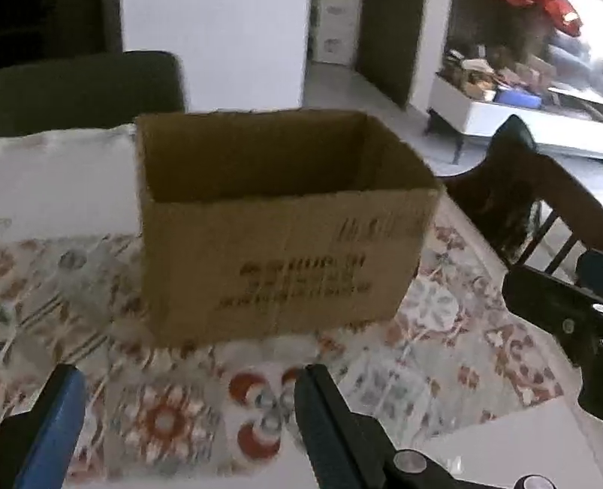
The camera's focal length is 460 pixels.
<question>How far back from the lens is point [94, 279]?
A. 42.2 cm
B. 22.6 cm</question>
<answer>A. 42.2 cm</answer>
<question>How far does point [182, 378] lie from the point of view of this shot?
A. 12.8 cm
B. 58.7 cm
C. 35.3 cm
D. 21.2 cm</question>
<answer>C. 35.3 cm</answer>
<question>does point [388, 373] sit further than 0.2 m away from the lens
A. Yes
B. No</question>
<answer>A. Yes</answer>
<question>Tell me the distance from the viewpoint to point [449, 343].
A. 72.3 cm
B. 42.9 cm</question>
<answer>B. 42.9 cm</answer>
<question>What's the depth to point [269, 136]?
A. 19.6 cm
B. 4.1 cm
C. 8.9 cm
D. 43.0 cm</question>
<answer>D. 43.0 cm</answer>
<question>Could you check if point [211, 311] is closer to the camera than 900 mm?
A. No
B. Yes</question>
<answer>B. Yes</answer>
